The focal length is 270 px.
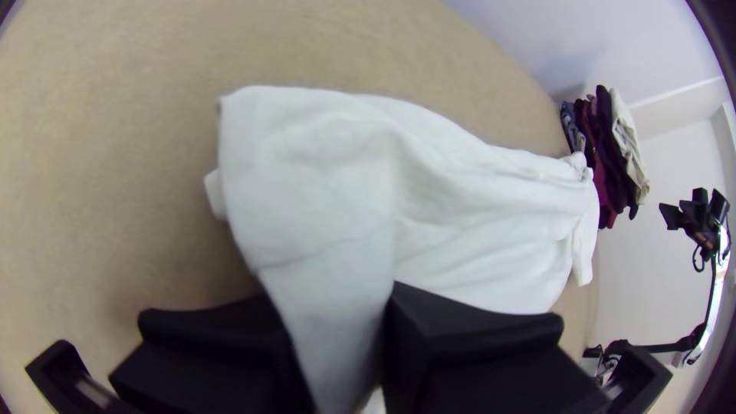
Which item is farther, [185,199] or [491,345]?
[185,199]

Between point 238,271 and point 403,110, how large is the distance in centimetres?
13.1

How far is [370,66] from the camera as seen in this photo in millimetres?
153

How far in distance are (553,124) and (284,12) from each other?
524 millimetres

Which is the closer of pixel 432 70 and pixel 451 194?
pixel 451 194

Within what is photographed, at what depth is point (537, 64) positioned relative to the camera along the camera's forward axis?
0.419m

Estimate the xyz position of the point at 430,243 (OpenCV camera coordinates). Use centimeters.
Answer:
(4.2, 1.6, 13.3)

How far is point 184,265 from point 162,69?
92 millimetres

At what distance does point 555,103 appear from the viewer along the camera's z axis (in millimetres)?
472

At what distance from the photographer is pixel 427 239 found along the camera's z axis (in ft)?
0.434

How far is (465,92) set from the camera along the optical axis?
0.684 feet

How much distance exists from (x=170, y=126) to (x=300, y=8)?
0.114m

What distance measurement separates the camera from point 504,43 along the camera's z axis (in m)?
0.369

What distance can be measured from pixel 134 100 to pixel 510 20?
1.737 ft

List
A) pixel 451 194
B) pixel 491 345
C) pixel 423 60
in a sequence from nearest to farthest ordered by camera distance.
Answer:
1. pixel 491 345
2. pixel 451 194
3. pixel 423 60

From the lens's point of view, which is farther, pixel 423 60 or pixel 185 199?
pixel 423 60

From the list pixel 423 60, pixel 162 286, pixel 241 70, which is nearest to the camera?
pixel 162 286

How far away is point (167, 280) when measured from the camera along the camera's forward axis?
0.083 meters

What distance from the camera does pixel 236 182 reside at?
8.9 cm

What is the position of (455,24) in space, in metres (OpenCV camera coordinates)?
(0.127, -0.225, 0.240)

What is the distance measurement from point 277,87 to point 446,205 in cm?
10.7

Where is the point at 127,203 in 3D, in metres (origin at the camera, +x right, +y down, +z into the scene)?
(-0.089, -0.003, 0.078)

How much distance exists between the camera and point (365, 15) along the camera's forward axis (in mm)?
161
